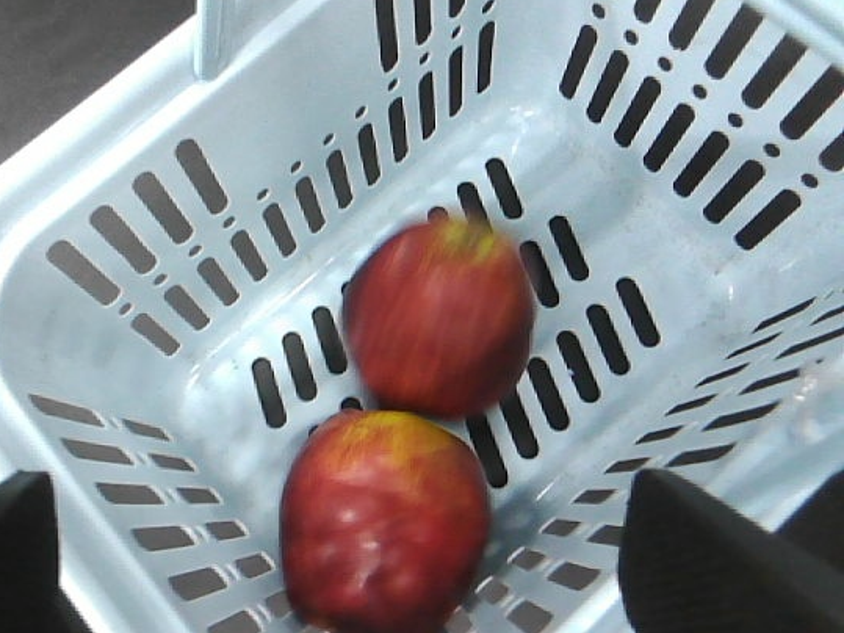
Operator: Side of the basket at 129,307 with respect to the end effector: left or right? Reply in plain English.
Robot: Pretty sure it's left.
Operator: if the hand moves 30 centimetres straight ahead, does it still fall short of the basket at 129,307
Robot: no
